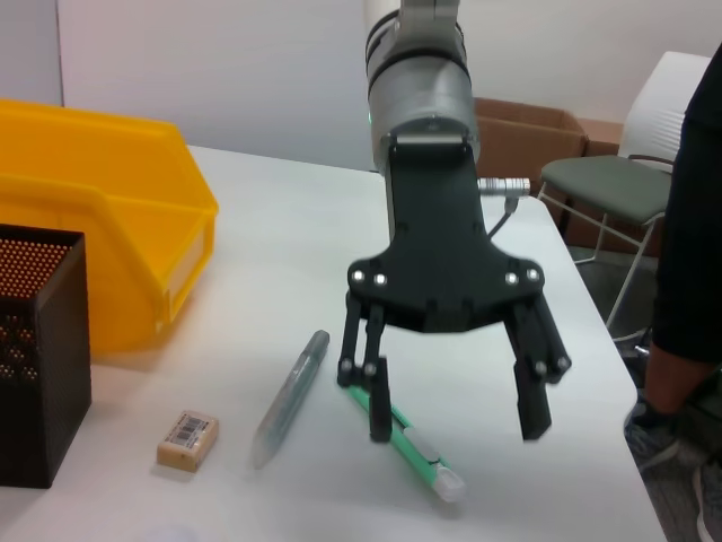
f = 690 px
Where along the depth axis is the surface at 557,23, counting from the camera? Give it in cm. Digits only.

267.8

Is it more than 150 cm from the camera to the surface at 572,254? Write 1 for yes and 0 for no.

1

which is deeper the surface at 605,428 or the surface at 713,460

surface at 713,460

What is the distance between the camera and the surface at 212,295? Give it in cm. Digits only.

53.4

The surface at 65,52 — depth? Give it in cm. Digits only.

82.6

What is the depth value of the surface at 104,181? Give it in cm. Digits only.

51.8

